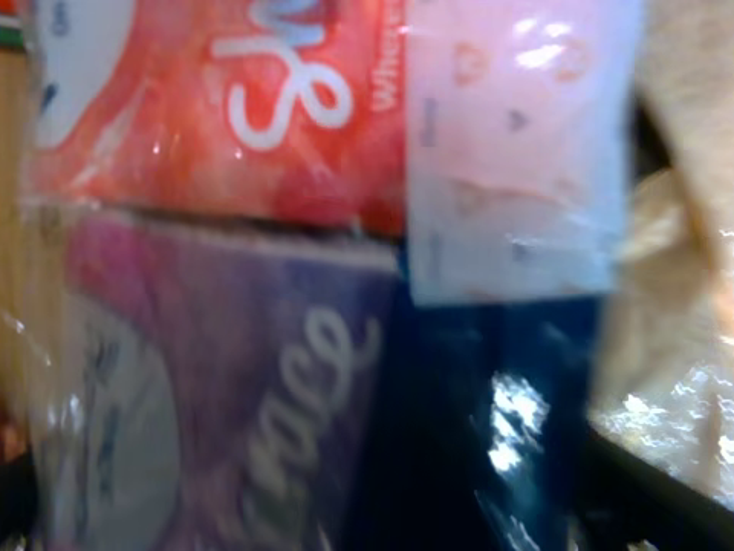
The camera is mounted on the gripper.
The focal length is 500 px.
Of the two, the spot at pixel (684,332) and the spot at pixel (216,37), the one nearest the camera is the spot at pixel (216,37).
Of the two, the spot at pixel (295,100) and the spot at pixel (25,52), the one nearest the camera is the spot at pixel (295,100).
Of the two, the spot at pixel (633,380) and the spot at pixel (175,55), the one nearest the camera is the spot at pixel (175,55).
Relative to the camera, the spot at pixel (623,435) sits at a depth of 10.1 centimetres.
